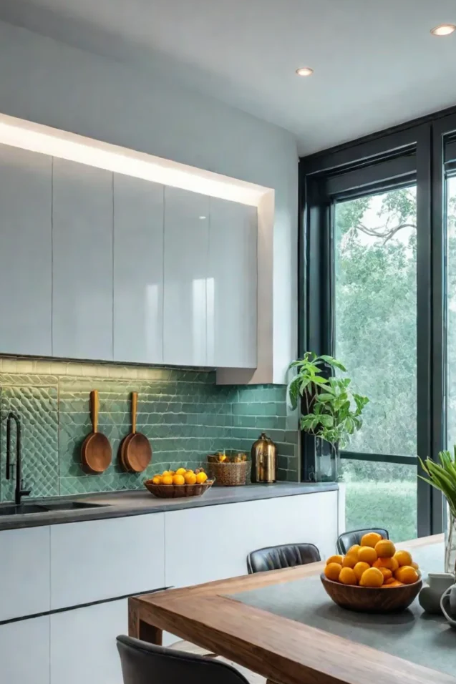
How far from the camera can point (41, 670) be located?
3.01 meters

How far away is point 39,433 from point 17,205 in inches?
45.3

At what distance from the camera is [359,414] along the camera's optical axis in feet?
13.7

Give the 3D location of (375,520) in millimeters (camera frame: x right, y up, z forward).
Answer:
(858, -1039, 4287)

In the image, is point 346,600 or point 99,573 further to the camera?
point 99,573

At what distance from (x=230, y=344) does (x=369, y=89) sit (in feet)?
5.06

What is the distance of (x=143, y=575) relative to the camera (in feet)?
11.1

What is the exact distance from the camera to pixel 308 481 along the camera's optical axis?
14.4 feet

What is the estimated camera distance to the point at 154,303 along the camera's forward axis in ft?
12.6

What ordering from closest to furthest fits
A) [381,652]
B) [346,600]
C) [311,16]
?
[381,652] < [346,600] < [311,16]

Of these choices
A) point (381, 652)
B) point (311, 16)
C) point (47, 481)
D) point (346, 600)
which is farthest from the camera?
point (47, 481)

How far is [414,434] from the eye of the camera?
4060 mm

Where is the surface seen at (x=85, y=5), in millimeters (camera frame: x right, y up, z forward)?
(-579, 1369, 3019)

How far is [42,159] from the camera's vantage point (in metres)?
3.41

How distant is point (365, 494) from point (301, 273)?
1386 mm

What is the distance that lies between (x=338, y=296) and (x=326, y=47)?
63.7 inches

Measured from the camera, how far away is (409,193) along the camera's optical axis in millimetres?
4199

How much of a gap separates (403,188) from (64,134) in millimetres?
1946

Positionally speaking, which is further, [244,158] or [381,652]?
[244,158]

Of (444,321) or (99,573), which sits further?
(444,321)

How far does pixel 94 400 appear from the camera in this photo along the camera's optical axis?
3952mm

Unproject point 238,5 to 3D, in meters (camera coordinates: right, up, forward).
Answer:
(0.04, 1.36, 2.99)

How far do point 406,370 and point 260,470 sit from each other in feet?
3.41
